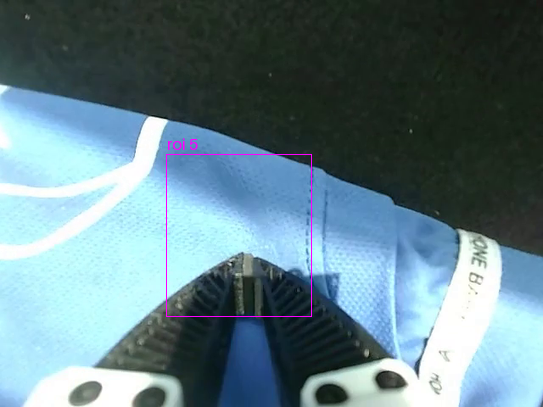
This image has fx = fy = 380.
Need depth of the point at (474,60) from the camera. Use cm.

12.4 cm

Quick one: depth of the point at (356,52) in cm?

12.4 cm

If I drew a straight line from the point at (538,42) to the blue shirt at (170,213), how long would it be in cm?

13.0 cm

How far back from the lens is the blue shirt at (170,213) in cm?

12.3 cm

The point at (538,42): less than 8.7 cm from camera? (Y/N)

N

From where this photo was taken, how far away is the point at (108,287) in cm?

12.5 cm

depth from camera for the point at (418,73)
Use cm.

12.5 cm

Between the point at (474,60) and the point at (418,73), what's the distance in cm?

1.8 cm

